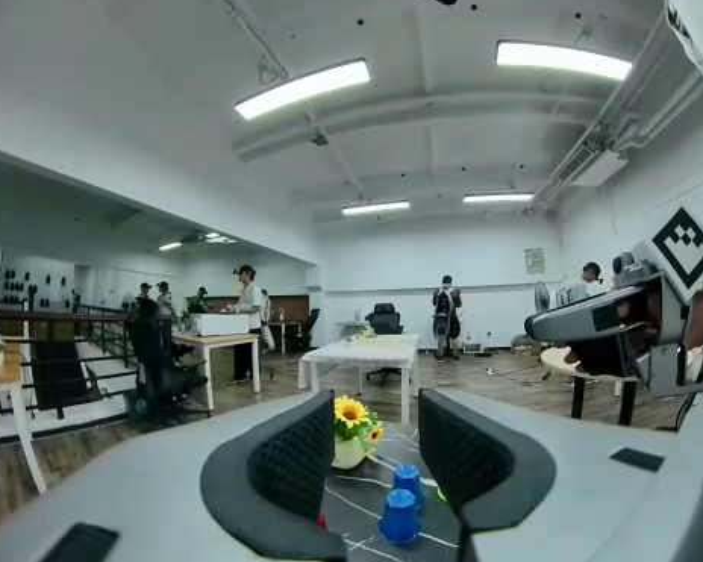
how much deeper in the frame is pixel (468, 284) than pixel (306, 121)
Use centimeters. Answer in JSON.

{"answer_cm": 193}

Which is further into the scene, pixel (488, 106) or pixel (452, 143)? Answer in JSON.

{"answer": "pixel (452, 143)"}

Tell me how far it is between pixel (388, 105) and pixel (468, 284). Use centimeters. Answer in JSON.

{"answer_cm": 390}

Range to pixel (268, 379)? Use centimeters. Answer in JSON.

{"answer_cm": 341}

